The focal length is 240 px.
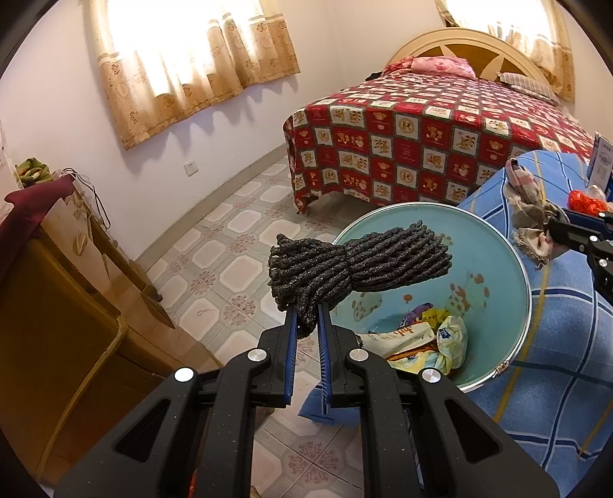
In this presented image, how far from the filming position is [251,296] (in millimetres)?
989

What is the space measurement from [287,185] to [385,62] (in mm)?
1925

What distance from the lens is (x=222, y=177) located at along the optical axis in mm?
1573

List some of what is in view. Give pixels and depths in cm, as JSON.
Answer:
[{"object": "teal basin", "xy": [494, 244], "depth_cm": 20.7}]

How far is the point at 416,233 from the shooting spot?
14.6 centimetres

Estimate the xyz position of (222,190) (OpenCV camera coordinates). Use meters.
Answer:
(-0.613, -0.446, 1.603)

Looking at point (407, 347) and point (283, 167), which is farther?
point (283, 167)

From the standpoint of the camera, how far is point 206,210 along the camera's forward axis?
1.546 metres

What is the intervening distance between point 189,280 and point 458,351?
1.218m

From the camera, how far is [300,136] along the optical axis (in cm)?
92.8

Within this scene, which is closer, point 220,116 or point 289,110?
point 220,116

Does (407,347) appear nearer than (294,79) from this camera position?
Yes

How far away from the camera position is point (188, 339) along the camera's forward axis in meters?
0.613

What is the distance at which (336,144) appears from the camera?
2.842 feet

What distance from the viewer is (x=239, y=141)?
157.2 centimetres

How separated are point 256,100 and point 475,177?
1.614m

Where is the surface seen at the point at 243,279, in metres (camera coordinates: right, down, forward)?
(-0.293, 0.127, 1.069)

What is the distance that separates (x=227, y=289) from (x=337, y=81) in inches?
97.17
